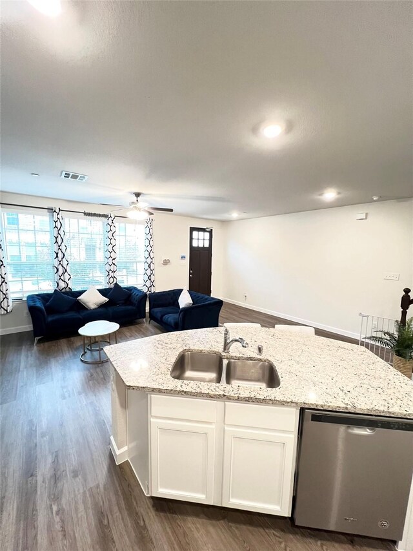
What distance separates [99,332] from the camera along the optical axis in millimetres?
3340

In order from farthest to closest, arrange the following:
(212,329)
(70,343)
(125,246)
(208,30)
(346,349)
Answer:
(125,246) > (70,343) > (212,329) > (346,349) > (208,30)

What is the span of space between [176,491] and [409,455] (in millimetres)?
1387

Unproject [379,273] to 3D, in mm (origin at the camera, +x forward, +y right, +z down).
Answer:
(4207, 3313, -37)

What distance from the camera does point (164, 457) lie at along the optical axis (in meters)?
1.41

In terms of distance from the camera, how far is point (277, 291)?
6020mm

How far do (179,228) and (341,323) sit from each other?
4.78 m

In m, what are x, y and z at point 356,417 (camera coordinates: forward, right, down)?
(1.21, 0.82, 0.78)

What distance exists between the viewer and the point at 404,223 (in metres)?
3.90

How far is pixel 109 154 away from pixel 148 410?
8.09 ft

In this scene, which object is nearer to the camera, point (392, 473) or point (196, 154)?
point (392, 473)

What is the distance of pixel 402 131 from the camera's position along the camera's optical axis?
5.83 ft

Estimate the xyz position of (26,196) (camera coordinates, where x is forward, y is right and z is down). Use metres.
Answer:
(4.39, -3.60, -1.57)

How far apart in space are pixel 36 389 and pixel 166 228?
4.65 m

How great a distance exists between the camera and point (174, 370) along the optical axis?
1696 millimetres

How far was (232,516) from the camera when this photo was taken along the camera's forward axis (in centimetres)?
145

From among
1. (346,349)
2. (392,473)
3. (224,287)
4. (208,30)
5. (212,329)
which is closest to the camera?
(208,30)

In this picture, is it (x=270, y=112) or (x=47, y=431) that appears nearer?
(x=270, y=112)

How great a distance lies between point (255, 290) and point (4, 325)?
5926mm

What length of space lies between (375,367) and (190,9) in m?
2.31

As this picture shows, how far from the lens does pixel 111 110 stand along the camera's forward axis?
164cm

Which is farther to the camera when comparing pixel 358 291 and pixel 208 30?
pixel 358 291

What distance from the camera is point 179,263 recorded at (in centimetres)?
668
